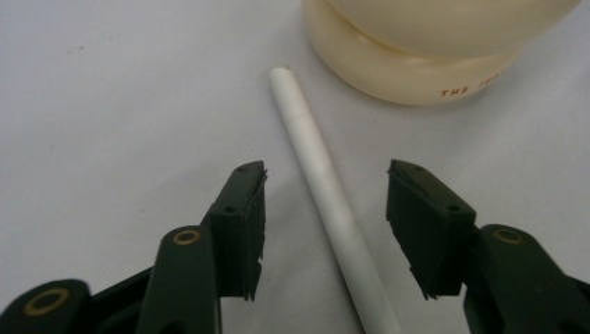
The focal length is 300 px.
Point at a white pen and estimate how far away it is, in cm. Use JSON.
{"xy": [324, 194], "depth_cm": 12.4}
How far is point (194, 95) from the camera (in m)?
0.145
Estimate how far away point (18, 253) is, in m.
0.121
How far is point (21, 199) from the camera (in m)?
0.128
